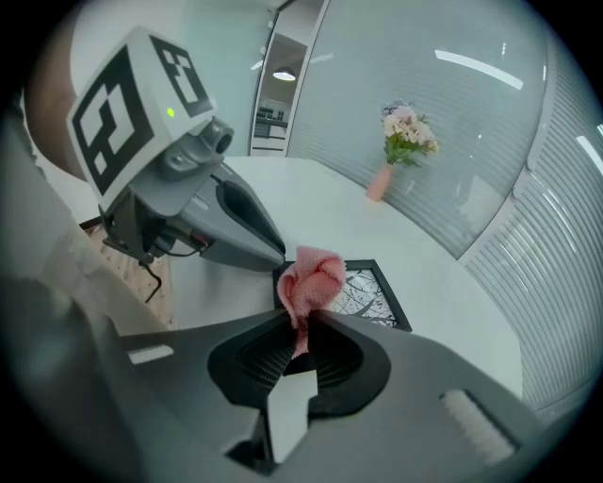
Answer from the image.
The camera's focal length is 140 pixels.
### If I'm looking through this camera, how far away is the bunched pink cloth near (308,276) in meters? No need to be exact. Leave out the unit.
0.11

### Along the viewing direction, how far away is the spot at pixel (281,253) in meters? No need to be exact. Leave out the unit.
0.14

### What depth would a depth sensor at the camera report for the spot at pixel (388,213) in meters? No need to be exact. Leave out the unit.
0.39

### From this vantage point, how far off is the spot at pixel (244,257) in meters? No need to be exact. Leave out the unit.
0.11

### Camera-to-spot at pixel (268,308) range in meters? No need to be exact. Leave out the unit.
0.14

